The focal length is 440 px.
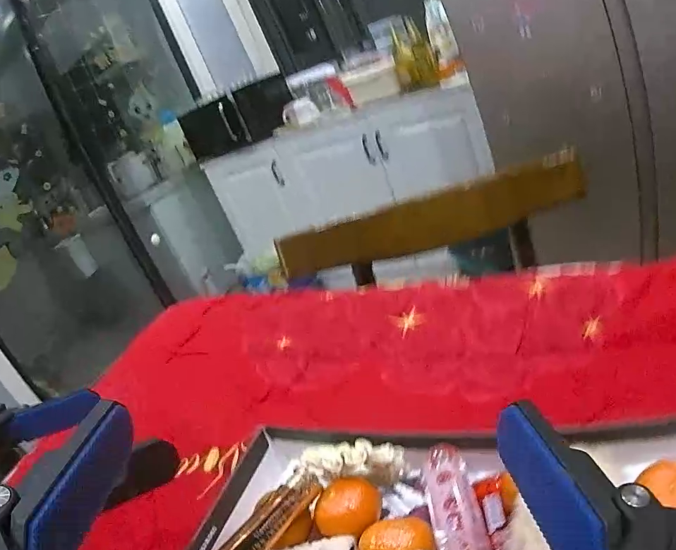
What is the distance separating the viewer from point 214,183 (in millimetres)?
2014

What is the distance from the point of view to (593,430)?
0.193m

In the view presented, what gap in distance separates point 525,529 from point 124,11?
2.444 m

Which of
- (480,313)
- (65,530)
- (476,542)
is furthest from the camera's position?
(480,313)

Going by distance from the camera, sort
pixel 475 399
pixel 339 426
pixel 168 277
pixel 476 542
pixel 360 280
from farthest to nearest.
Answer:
pixel 168 277
pixel 360 280
pixel 339 426
pixel 475 399
pixel 476 542

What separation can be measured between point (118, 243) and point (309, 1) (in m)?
1.440

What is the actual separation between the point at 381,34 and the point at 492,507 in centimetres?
180.5

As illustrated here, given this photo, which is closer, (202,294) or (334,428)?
(334,428)

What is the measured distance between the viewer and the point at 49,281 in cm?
142.3

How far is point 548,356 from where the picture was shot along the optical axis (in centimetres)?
29.9

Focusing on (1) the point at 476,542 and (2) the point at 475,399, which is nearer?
(1) the point at 476,542

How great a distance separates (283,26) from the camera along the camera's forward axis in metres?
1.905

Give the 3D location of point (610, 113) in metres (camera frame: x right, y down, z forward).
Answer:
(0.656, -0.384, 0.841)

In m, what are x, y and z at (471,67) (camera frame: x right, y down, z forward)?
(0.329, -0.503, 0.940)

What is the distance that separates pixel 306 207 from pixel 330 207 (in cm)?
11.8

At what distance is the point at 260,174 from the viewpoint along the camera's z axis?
187.8cm

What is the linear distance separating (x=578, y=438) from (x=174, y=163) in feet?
7.099

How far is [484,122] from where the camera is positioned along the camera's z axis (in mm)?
1009

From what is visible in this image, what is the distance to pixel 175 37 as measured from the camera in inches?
77.89

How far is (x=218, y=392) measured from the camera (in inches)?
16.35

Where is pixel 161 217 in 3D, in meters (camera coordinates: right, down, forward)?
(-0.836, -0.274, 1.944)

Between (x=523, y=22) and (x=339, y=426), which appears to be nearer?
(x=339, y=426)

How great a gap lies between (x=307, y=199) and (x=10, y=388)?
140.6 centimetres
